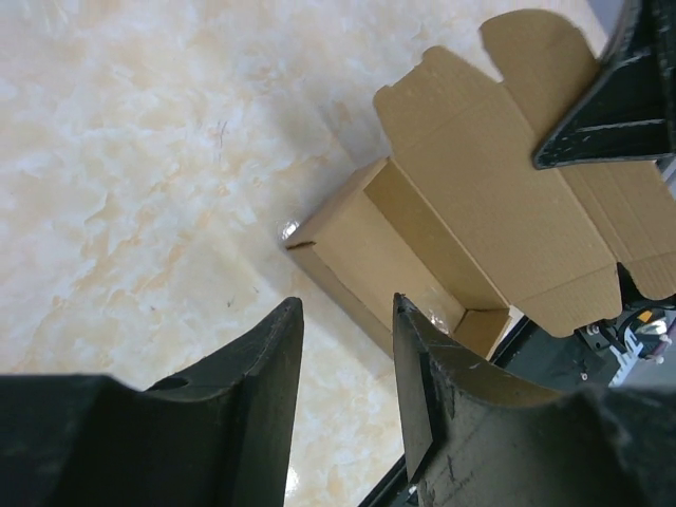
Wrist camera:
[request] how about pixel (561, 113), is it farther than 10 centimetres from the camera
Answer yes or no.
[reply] Yes
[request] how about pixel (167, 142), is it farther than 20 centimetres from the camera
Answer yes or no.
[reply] Yes
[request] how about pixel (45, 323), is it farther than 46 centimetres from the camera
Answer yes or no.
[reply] No
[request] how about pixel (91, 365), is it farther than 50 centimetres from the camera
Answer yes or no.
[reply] No
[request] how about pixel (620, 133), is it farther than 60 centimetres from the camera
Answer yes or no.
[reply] No
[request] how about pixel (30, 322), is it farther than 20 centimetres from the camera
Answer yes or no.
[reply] Yes
